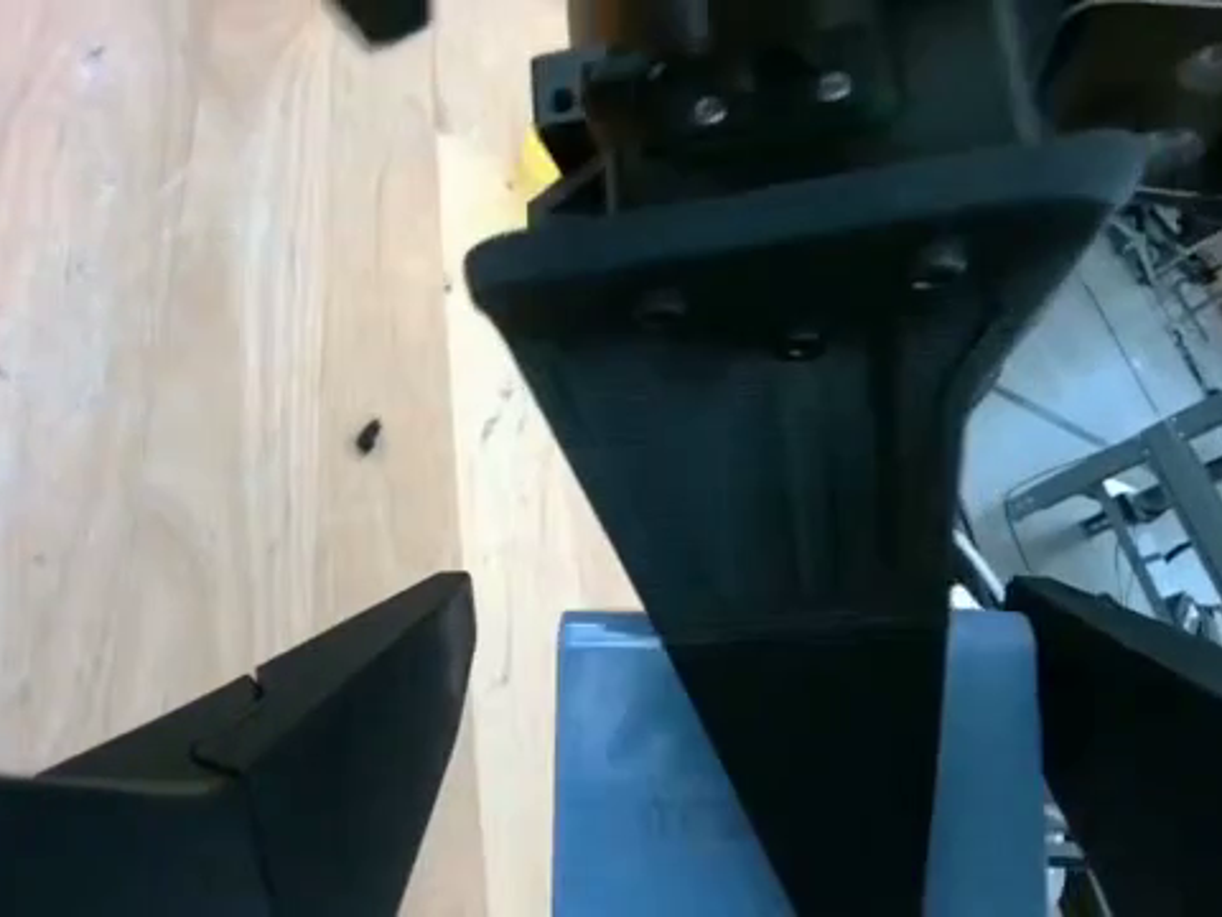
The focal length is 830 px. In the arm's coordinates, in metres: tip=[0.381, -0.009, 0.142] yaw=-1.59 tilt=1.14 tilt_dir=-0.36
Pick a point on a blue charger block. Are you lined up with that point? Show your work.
Blue charger block: at (660, 854)
Spot straight below the gripper: (346, 836)
Error right in the picture ~ -0.009 m (measured parallel to the ground, though from here the point appears right of the landing spot)
Error up in the picture ~ -0.031 m
Picture right, in the arm's axes = (cos(yaw), sin(yaw)) = (cos(-1.59), sin(-1.59)) = (-0.019, -1.000)
Picture up, in the arm's axes = (-sin(yaw), cos(yaw)) = (1.000, -0.019)
Move = error right * picture right + error up * picture up = -0.009 * (-0.019, -1.000) + (-0.031) * (1.000, -0.019) = (-0.031, 0.010) m
New position = tip + move = (0.381, -0.009) + (-0.031, 0.010) = (0.350, 0.001) m
Length of the move = sqrt((-0.031)**2 + 0.010**2) = 0.033 m
Lined up (within 0.02 m)? 0.033 >= 0.02, so no
